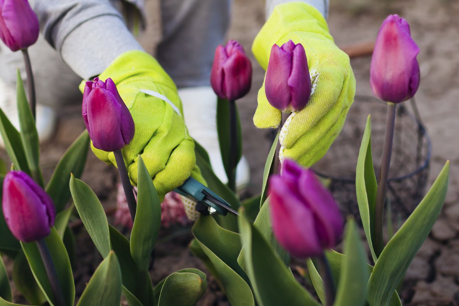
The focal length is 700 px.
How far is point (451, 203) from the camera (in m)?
1.051
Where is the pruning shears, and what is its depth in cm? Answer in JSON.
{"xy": [205, 198], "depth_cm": 68.3}
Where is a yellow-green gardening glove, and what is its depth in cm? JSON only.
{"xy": [152, 123], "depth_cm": 68.5}
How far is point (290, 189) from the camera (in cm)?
47.8
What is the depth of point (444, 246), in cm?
96.5
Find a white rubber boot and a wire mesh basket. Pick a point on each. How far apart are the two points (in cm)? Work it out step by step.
White rubber boot: at (208, 129), depth ≈ 115.5 cm
Wire mesh basket: at (400, 161), depth ≈ 118.8 cm
Offset in the image plane ≈ 33.1 cm
Depth offset = 118.8 - 115.5 = 3.3 cm
Distance = √(offset in the image plane² + depth offset²) = √(33.1² + 3.3²) = 33.3 cm
